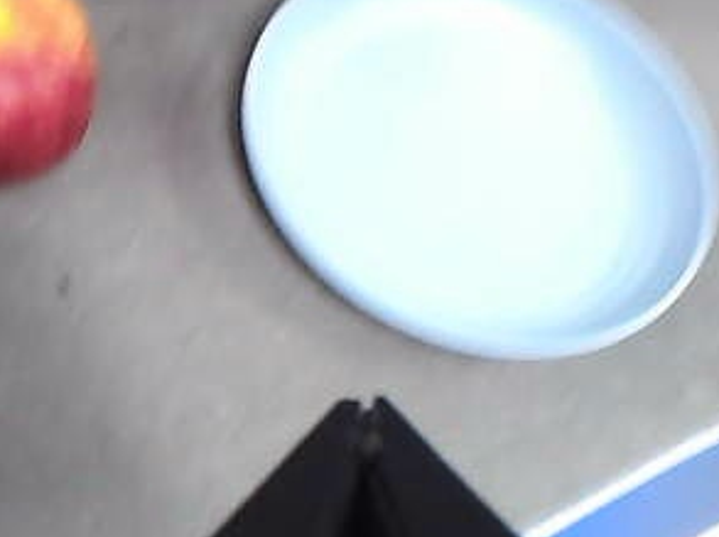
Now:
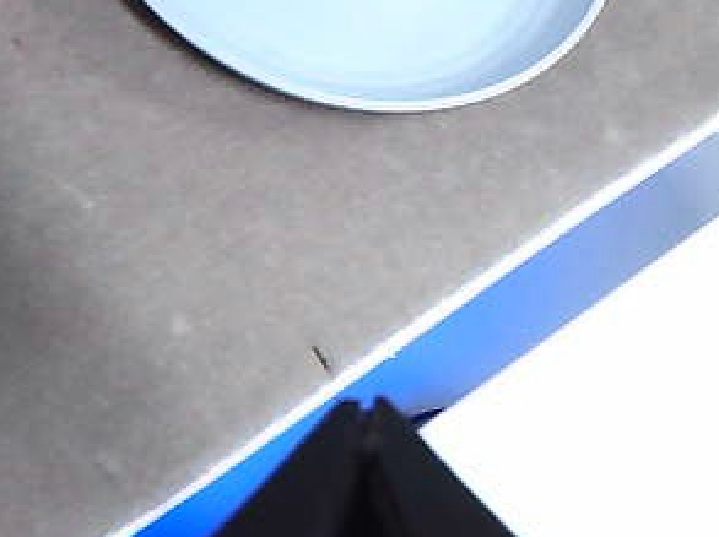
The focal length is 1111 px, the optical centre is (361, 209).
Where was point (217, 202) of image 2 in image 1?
hidden
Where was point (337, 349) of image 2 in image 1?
out of view
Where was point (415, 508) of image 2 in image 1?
on the gripper
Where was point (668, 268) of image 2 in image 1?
out of view
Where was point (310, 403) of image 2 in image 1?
out of view
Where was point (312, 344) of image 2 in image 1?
out of view
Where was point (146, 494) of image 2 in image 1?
out of view
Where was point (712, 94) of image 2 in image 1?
out of view
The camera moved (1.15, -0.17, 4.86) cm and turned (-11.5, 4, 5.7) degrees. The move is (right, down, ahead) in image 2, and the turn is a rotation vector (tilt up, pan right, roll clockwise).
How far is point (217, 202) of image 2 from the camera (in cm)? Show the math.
In image 1: hidden, so can't triangulate
Estimated depth ≈ 35.2 cm
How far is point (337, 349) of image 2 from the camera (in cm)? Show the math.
In image 1: out of view, so can't triangulate
Estimated depth ≈ 34.4 cm
